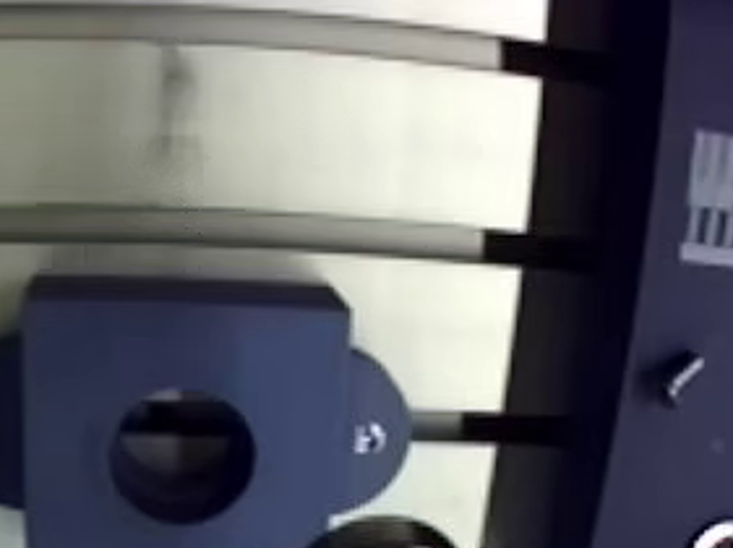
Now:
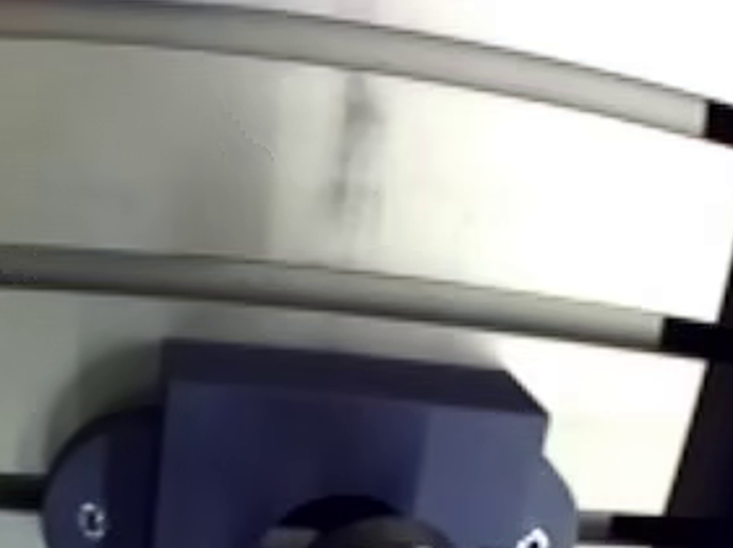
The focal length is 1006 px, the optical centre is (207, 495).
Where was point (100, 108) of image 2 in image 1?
out of view
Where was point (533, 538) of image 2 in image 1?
[372, 434]
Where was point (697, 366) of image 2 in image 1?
[513, 273]
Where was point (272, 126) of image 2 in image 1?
[105, 95]
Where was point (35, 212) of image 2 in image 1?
out of view
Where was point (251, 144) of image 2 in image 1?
[90, 111]
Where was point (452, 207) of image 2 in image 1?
[263, 148]
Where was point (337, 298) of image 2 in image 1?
[177, 234]
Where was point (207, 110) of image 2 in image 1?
[52, 87]
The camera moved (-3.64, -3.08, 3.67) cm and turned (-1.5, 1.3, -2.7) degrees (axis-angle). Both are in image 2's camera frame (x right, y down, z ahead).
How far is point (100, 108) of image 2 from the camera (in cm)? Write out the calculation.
Same point in image 1: out of view, so can't triangulate
Depth by eye ≈ 17.8 cm
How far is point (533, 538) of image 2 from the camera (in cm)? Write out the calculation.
Same point in image 1: (372, 434)
Lens distortion: too large to triangulate
Depth by eye ≈ 21.2 cm
